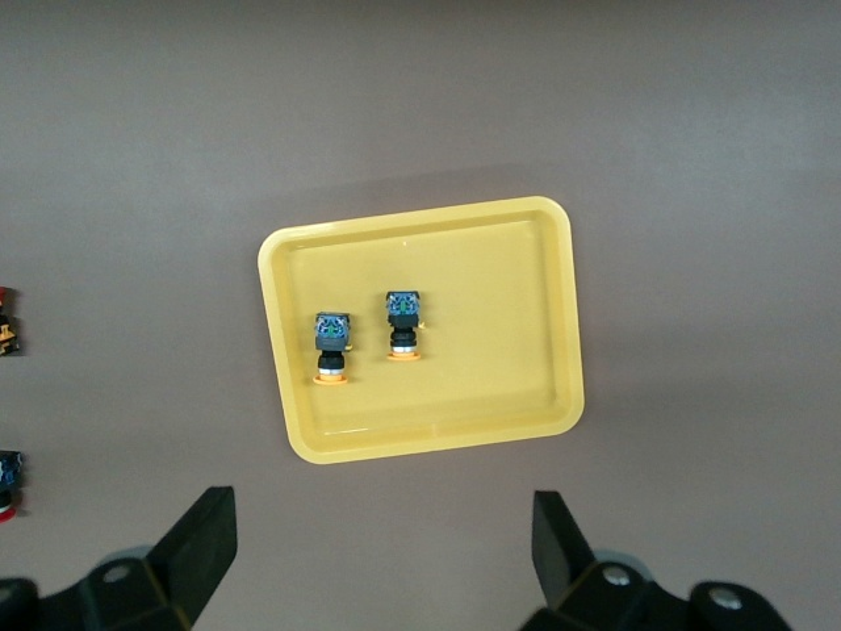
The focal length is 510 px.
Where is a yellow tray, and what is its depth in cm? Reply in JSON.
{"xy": [494, 377], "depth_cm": 59.0}
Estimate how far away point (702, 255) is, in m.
0.57
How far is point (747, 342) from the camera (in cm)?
58.6
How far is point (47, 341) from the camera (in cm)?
57.6
